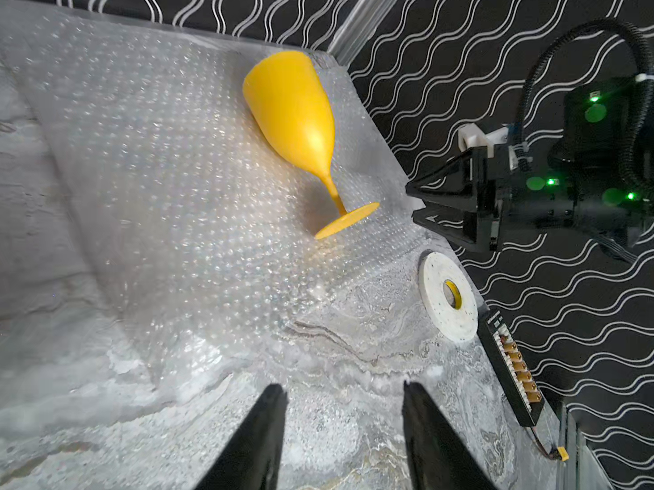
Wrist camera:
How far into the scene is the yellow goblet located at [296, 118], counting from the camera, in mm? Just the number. 308
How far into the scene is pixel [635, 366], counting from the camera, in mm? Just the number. 424
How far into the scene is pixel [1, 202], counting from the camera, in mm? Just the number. 193
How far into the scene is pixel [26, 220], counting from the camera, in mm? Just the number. 196
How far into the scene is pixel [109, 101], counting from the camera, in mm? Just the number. 254
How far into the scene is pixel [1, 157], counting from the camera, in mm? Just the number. 201
